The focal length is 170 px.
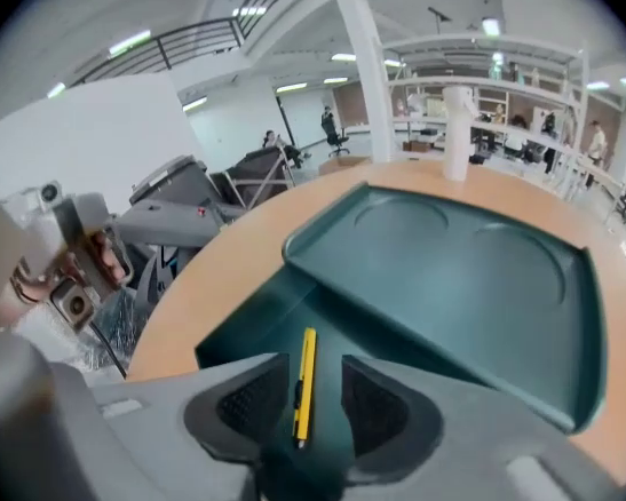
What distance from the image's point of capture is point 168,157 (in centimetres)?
126.9

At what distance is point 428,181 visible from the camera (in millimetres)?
330

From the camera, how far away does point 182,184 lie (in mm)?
898

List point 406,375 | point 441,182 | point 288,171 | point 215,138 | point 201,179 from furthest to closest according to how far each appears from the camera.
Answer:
1. point 215,138
2. point 288,171
3. point 201,179
4. point 441,182
5. point 406,375

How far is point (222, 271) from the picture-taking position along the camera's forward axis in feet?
1.00

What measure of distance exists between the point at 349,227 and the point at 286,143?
4792mm

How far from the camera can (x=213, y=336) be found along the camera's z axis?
133 millimetres

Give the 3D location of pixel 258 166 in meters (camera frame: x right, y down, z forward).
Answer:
(-0.401, -0.623, 1.195)

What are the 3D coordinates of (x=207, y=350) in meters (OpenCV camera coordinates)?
(-0.100, 0.092, 0.132)

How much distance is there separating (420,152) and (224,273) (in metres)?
2.39

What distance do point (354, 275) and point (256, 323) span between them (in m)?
0.11

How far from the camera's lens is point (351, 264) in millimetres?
121

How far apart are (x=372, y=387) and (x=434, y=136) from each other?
2.61m

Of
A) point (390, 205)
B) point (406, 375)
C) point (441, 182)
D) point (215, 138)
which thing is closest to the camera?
point (406, 375)

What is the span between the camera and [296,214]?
376mm

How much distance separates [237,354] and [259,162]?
4.337 feet

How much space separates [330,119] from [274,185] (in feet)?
13.18

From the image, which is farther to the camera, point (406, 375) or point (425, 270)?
point (425, 270)

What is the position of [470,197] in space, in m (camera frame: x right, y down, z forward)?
(0.285, -0.104, 0.246)

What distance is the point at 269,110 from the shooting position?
3.63m

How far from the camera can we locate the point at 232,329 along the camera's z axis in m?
0.14

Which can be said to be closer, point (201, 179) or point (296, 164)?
point (201, 179)
